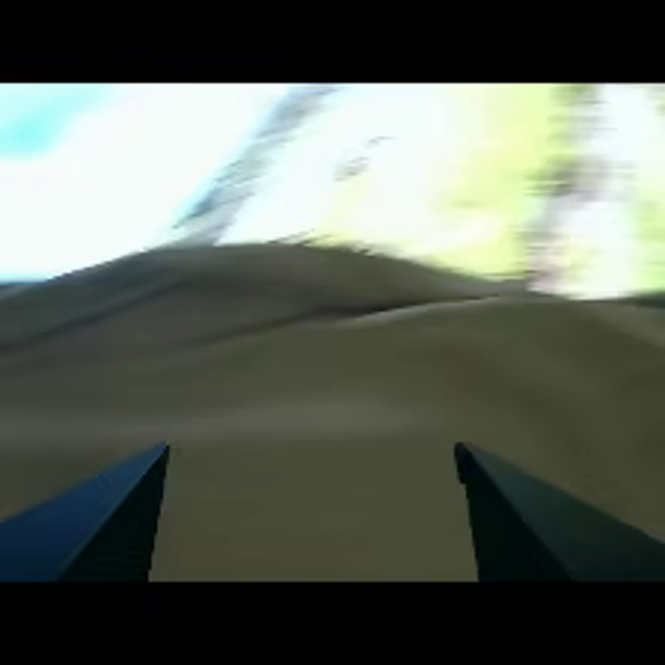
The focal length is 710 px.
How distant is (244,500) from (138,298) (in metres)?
0.134

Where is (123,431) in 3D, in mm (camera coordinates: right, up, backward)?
(-103, -49, -394)

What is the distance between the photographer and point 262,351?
1.396 feet

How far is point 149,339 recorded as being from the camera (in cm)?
40.7

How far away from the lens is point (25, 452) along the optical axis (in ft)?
1.246

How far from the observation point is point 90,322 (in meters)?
0.421

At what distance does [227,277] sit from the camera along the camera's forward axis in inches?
16.88

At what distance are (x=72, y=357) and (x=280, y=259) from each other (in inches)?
5.33

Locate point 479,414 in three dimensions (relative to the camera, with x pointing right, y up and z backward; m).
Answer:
(0.098, -0.041, -0.412)

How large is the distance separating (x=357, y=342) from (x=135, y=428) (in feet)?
0.456

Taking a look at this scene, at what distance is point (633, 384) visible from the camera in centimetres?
41.6

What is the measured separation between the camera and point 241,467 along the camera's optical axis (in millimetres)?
404

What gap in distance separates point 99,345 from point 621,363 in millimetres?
306

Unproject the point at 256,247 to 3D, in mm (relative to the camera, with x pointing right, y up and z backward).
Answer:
(-33, 59, -438)

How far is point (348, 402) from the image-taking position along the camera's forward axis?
16.45 inches

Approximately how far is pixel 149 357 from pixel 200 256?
70mm

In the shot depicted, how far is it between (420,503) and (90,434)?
0.186m

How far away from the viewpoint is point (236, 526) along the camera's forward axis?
391 mm
